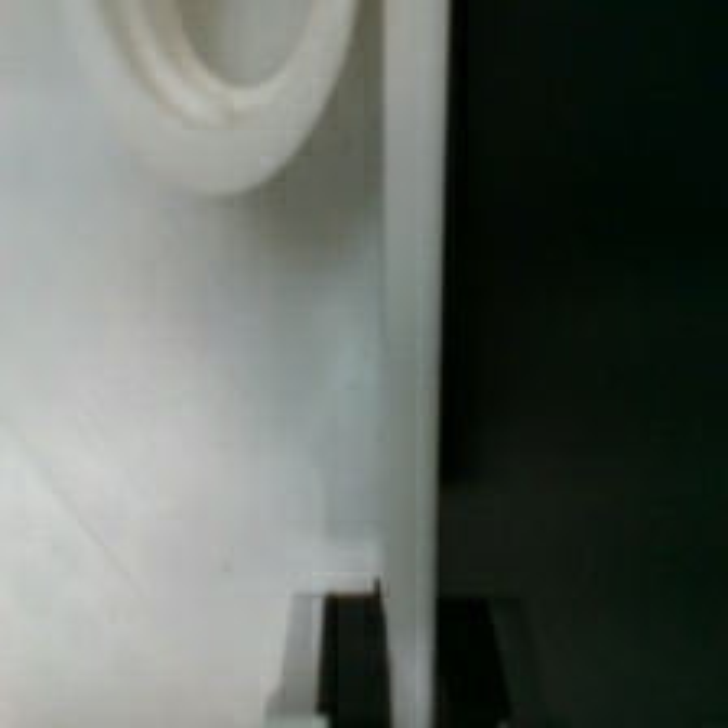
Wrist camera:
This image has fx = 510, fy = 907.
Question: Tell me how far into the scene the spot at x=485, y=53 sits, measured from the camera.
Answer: 9.1 cm

